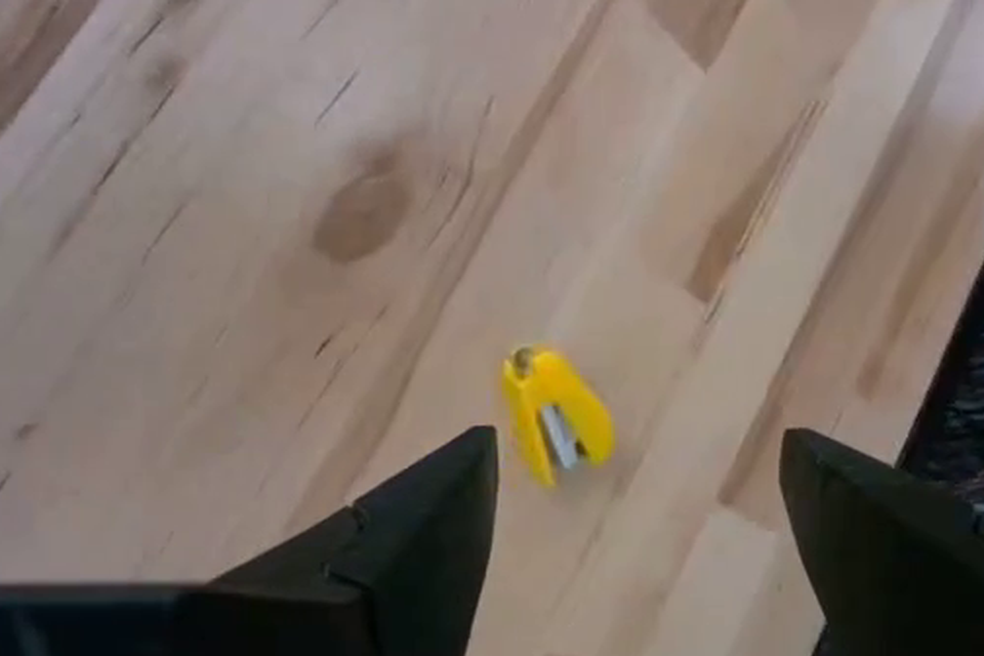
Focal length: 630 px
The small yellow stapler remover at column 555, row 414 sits 3 in from the gripper's fingertips.
